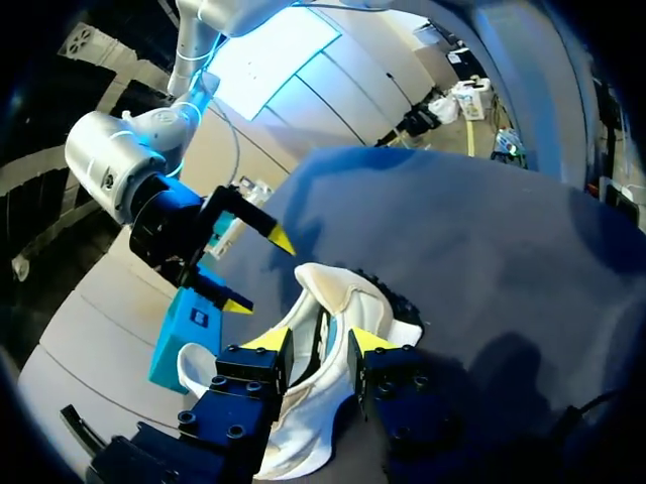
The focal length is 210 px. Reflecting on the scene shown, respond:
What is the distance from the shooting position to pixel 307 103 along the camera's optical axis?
1768 mm

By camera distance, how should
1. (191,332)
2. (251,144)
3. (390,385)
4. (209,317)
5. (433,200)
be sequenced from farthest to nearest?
(251,144) → (209,317) → (191,332) → (433,200) → (390,385)

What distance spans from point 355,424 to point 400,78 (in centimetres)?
281.2

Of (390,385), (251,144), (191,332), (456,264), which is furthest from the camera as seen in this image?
(251,144)

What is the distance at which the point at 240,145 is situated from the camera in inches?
76.13

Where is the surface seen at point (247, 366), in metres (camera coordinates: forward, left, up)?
(0.070, 0.028, -0.046)

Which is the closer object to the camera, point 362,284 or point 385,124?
point 362,284

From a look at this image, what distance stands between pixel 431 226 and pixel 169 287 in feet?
9.086

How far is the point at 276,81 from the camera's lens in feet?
3.985

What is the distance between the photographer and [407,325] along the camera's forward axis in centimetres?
17.0

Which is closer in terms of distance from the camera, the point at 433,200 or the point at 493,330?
the point at 493,330

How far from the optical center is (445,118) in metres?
1.547

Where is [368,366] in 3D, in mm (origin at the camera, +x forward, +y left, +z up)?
(74, -19, -47)

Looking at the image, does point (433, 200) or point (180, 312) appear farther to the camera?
point (180, 312)

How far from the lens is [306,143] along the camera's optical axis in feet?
6.667

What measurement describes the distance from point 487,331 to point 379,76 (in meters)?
2.519

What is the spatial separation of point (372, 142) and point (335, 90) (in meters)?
0.727

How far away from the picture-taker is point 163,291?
2015 mm

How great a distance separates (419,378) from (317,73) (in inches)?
92.08

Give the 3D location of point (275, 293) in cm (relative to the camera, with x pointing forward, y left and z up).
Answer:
(42.3, 9.5, -9.6)

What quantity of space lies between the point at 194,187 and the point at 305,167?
6.316 ft

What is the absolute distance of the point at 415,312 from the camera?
0.641 ft

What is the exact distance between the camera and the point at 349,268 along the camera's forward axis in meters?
0.309
